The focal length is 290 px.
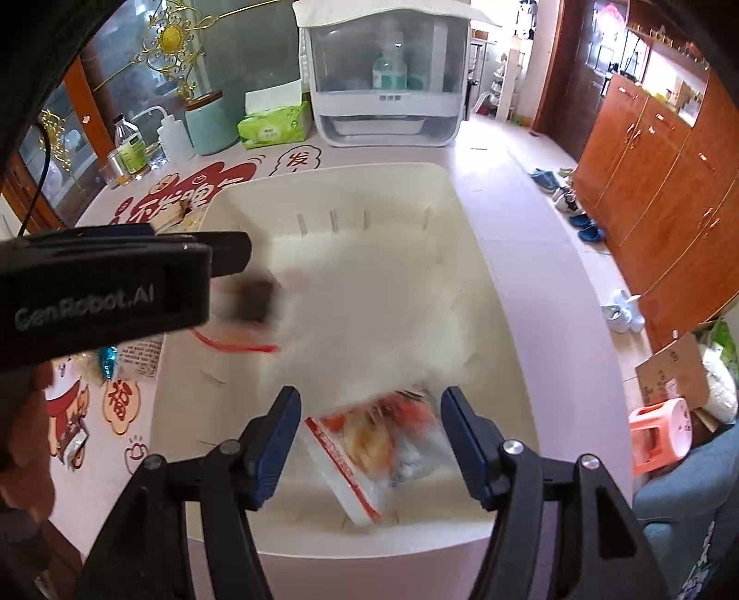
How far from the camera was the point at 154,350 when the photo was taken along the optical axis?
0.210 metres

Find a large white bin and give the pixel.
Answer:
(462, 224)

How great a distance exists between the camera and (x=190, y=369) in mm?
189

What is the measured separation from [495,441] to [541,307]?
25.1 centimetres

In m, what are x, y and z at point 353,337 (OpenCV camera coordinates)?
(-0.016, 0.018, 0.259)

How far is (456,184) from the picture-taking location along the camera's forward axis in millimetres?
375

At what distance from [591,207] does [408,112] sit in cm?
178.9

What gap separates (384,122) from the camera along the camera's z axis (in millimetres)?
386

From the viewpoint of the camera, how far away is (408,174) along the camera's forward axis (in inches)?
10.30

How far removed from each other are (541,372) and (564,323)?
73mm

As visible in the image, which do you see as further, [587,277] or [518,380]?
[587,277]

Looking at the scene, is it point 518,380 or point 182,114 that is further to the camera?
point 182,114

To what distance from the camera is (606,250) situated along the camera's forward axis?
4.208ft

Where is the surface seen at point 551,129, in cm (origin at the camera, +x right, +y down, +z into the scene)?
(190.0, -197.1, 200.7)

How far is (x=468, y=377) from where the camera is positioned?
22.9 centimetres

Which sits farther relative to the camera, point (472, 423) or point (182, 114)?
point (182, 114)

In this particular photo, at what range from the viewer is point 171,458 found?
0.469 feet

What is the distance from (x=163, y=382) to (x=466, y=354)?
0.797 ft

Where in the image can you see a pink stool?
(661,434)
